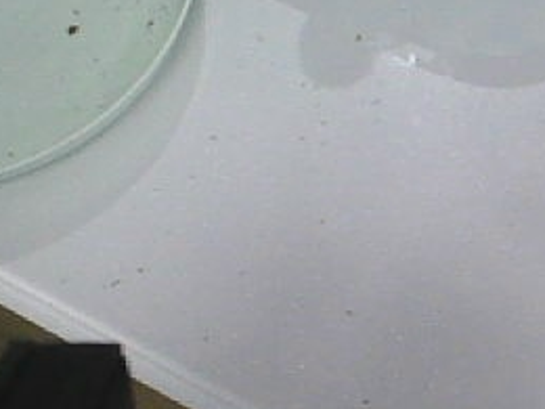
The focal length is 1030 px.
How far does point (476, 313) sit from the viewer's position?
0.34 meters

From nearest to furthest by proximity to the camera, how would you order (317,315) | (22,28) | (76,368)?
(76,368) < (317,315) < (22,28)

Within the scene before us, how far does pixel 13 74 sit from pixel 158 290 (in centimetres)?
10.1

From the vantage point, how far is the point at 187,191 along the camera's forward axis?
371 mm

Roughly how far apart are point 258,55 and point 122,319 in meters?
0.11

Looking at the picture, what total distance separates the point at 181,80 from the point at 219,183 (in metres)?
0.04

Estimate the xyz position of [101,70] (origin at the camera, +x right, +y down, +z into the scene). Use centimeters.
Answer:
(-6.2, -5.0, 38.6)

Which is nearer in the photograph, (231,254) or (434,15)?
(231,254)

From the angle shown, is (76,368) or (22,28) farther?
(22,28)

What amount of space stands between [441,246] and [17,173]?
148 millimetres

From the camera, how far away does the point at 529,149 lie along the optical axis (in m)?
0.36

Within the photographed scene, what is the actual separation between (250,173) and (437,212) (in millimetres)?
68

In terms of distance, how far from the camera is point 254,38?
39.0 centimetres

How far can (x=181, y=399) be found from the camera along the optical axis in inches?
13.64

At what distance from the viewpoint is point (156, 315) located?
0.35 m

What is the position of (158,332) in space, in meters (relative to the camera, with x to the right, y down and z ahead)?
(-0.037, 0.042, 0.353)

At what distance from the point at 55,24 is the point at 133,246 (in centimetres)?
9.5

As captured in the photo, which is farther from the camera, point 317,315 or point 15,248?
point 15,248

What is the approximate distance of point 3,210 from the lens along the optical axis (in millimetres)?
377

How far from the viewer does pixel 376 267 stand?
0.35 m

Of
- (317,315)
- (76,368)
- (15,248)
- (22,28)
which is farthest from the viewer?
(22,28)

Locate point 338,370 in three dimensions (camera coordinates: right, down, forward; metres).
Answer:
(0.022, 0.054, 0.341)

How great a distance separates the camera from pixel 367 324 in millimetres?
345
